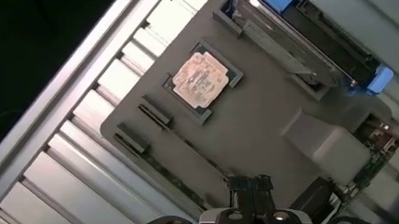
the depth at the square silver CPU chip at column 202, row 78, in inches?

About 13.7 inches from the camera.

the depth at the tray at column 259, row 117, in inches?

About 14.2 inches from the camera.

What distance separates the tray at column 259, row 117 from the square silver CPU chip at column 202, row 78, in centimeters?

roughly 6.9 centimeters

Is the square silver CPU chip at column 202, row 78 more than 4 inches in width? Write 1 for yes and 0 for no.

0

